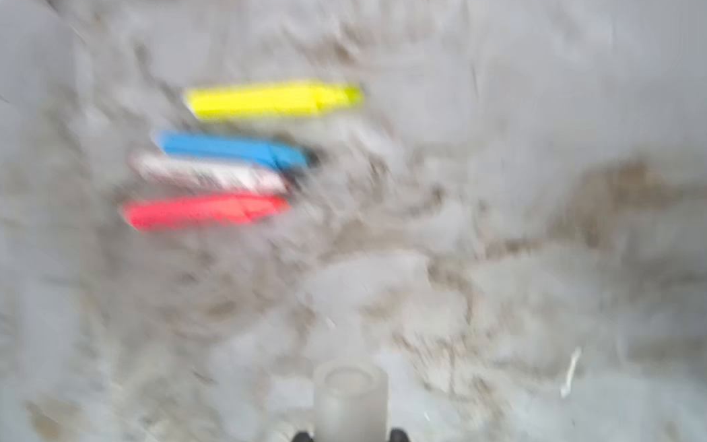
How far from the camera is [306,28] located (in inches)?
10.96

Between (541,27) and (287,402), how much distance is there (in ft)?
0.706

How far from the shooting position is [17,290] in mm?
350

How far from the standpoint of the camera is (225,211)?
262mm

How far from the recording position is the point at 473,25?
9.12 inches

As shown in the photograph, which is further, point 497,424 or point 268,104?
point 268,104

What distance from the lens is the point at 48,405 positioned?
1.020 feet

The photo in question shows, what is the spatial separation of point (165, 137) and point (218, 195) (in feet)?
0.179

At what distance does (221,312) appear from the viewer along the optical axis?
0.264 meters

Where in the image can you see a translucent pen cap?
[350,401]

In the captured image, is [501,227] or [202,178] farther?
[202,178]

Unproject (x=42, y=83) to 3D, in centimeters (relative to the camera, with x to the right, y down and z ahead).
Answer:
(-27.7, -11.5, 39.5)

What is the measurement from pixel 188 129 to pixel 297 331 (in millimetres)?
154

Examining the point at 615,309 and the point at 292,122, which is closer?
the point at 615,309

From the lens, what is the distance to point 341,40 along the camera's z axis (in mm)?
265

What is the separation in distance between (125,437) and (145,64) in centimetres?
24.2

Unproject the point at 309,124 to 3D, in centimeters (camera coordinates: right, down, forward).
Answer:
(-2.6, -5.4, 26.4)

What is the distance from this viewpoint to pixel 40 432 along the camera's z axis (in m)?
0.309
